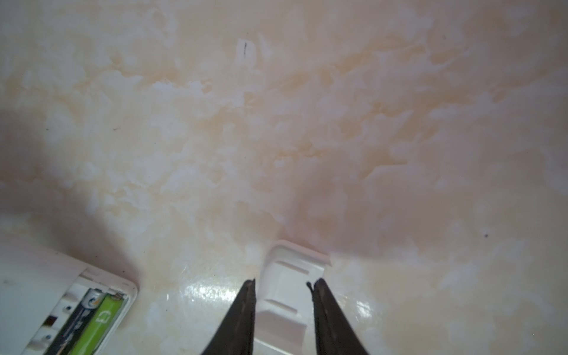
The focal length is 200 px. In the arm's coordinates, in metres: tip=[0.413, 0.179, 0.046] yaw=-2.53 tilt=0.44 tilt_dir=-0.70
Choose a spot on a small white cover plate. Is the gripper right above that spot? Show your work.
Small white cover plate: at (287, 274)
Where the gripper would land: (284, 267)
Error right in the picture ≈ 0.001 m
Error up in the picture ≈ -0.003 m
Picture right, in the arm's axes = (cos(yaw), sin(yaw)) = (cos(-2.53), sin(-2.53)) = (-0.819, -0.574)
Picture up, in the arm's axes = (-sin(yaw), cos(yaw)) = (0.574, -0.819)
Move = error right · picture right + error up · picture up = 0.001 · (-0.819, -0.574) + (-0.003) · (0.574, -0.819) = (-0.003, 0.002) m
New position = tip + move = (0.413, 0.179) + (-0.003, 0.002) = (0.410, 0.181) m
Length of the move = √((-0.003)² + 0.002²) = 0.004 m
Lined up (within 0.02 m)? 0.004 < 0.02, so yes
